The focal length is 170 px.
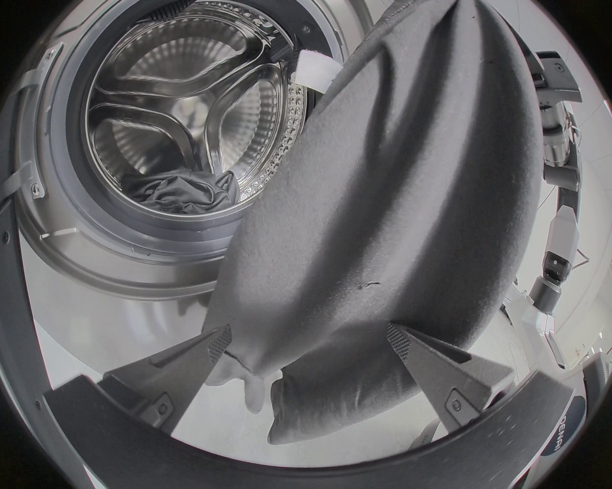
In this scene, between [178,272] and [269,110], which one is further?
[269,110]

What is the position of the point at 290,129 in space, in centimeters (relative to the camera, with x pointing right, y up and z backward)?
(-4.4, 31.2, -39.5)

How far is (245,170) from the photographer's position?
453 mm

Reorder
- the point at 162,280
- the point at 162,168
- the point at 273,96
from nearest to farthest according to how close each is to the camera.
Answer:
the point at 162,280 < the point at 162,168 < the point at 273,96

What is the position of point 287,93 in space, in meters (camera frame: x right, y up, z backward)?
(-0.050, 0.405, -0.348)

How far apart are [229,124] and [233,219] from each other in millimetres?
278

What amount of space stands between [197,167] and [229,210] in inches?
8.54

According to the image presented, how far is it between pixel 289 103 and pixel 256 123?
0.349ft

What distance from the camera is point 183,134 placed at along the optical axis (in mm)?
272

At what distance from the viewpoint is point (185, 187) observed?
23.3 centimetres

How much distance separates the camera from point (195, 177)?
24.7 centimetres

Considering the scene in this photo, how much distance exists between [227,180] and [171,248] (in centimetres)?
23.9

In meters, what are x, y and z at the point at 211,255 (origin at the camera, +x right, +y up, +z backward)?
(-0.125, -0.016, -0.200)

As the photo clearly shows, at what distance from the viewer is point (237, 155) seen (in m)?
0.41

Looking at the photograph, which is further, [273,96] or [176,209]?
[273,96]

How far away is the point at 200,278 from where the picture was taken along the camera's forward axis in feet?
0.70

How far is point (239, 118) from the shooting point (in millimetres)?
345

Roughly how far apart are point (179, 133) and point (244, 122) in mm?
171

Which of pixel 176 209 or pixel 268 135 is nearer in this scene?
pixel 176 209

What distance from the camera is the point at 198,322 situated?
0.25 meters

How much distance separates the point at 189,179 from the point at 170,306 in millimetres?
210

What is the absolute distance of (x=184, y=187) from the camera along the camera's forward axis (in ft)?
0.76

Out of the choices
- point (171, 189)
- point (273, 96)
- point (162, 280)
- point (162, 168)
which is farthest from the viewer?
point (273, 96)
